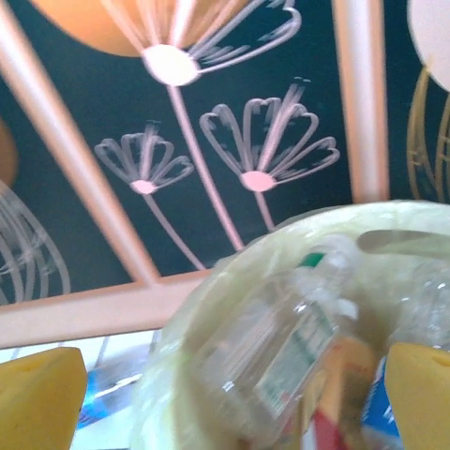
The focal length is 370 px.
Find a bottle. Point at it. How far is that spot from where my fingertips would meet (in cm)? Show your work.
Where the fingertips would meet: at (234, 365), depth ≈ 9.3 cm
Bottle: at (252, 369), depth ≈ 23.3 cm
Forward = object depth - fingertip depth = 23.3 - 9.3 = 14.0 cm
Right of the fingertips ≈ 1.4 cm
Down from the fingertips ≈ 5.5 cm
Total distance = sqrt(forward^2 + right^2 + down^2) = sqrt(14.0^2 + 1.4^2 + 5.5^2) = 15.1 cm
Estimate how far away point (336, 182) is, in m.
0.470
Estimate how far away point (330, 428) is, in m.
0.231
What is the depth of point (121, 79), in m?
0.400
